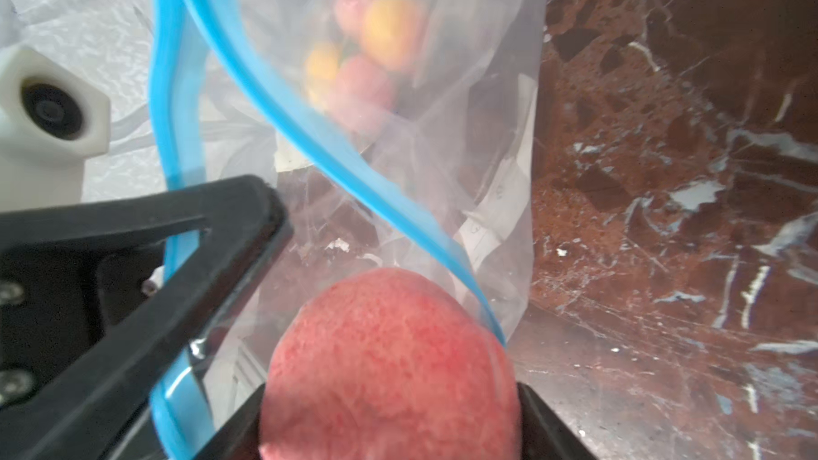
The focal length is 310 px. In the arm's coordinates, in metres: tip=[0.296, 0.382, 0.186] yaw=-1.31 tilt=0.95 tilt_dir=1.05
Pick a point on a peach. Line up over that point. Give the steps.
Peach: pixel (390, 382)
Going straight down, the gripper lands at: (393, 396)
Gap right in the picture ≈ 0.016 m
Gap up in the picture ≈ 0.011 m
Picture right, in the arm's axes = (cos(yaw), sin(yaw)) = (cos(-1.31), sin(-1.31)) = (0.258, -0.966)
Picture up, in the arm's axes = (-sin(yaw), cos(yaw)) = (0.966, 0.258)
Move = gap right × picture right + gap up × picture up = 0.016 × (0.258, -0.966) + 0.011 × (0.966, 0.258) = (0.015, -0.013) m
New position = tip + move = (0.296, 0.382) + (0.015, -0.013) = (0.311, 0.369) m
Distance to move = √(0.015² + (-0.013)²) = 0.01985 m
Lined up before moving (within 0.02 m)? 0.01985 < 0.02, so yes
